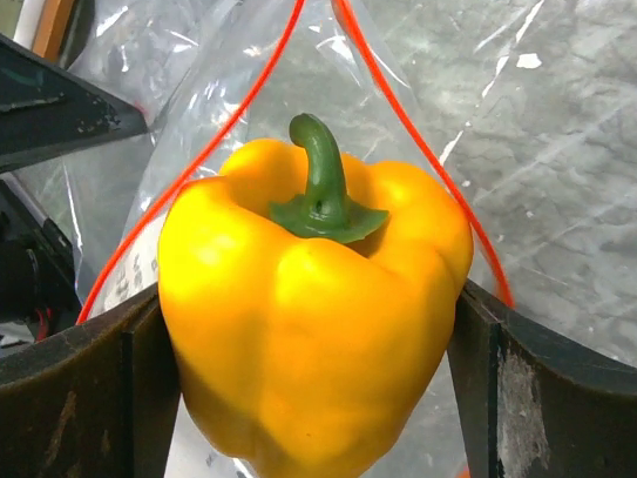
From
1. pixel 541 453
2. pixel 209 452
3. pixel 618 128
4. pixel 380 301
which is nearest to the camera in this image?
pixel 541 453

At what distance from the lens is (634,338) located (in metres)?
0.179

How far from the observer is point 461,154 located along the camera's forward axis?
0.696 ft

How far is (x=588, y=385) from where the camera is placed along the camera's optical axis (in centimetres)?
6.6

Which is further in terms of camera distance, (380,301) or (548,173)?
(548,173)

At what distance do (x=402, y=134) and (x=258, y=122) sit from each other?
0.287ft

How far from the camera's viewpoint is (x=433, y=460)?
0.746 ft

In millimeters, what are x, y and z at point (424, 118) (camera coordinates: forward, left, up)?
(221, -46, 53)

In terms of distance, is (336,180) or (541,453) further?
(336,180)

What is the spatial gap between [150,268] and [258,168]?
0.233m

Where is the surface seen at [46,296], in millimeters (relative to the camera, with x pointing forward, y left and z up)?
(389, 203, -43)

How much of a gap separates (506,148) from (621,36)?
0.055 meters

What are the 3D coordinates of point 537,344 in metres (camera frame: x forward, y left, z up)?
(0.089, -0.039, -0.019)

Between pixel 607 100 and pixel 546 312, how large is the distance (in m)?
0.083

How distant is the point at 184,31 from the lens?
0.991ft

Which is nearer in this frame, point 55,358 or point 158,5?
point 55,358

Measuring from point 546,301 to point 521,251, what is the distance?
2.1 centimetres

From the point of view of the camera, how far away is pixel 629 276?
0.178 m

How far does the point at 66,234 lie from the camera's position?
1.294ft

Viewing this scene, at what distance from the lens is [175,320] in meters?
0.107

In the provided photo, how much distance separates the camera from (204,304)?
10.0cm

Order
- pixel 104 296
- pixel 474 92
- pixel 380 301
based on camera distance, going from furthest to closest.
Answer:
pixel 104 296, pixel 474 92, pixel 380 301

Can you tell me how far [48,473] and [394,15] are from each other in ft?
0.704
